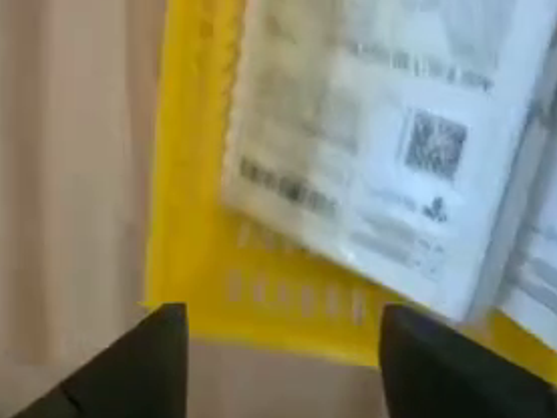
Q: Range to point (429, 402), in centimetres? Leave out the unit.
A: 8.6
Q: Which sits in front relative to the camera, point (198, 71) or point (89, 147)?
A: point (198, 71)
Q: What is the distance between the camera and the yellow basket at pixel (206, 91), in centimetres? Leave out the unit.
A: 16.8
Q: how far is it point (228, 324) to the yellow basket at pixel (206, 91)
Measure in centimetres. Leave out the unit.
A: 6.1
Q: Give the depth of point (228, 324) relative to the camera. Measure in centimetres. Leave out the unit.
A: 16.9
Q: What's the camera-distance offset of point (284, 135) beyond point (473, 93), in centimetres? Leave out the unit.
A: 2.9
